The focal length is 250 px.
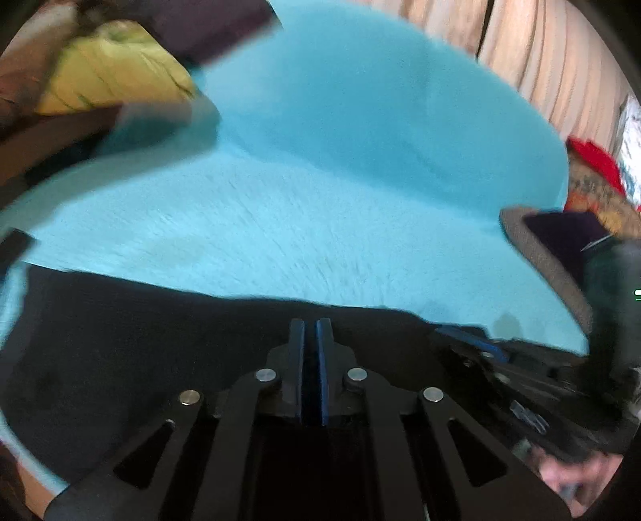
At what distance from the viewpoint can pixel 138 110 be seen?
398mm

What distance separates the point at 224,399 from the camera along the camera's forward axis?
6.8 cm

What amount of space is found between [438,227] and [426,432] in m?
0.459

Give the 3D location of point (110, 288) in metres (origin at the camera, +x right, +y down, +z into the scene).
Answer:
(-0.124, 0.015, 0.118)

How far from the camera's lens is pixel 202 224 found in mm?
246

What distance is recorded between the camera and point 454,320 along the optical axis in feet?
0.764

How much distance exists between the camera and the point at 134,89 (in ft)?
0.886

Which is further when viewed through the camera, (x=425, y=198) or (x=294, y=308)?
(x=425, y=198)

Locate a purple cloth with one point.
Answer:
(561, 241)

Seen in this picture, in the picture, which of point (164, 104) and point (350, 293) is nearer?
point (350, 293)

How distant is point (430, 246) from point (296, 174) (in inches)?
10.86

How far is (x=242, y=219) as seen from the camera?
27.6 centimetres

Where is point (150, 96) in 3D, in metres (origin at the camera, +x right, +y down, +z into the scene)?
(-0.292, -0.310, 0.309)

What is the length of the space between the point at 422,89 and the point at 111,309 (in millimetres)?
667

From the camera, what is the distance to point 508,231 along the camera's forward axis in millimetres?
549

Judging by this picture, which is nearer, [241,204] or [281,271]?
[281,271]

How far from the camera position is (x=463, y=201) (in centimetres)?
56.6

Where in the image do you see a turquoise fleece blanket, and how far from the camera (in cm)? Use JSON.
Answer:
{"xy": [321, 225], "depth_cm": 31.1}

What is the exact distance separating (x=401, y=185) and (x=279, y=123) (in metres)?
0.313
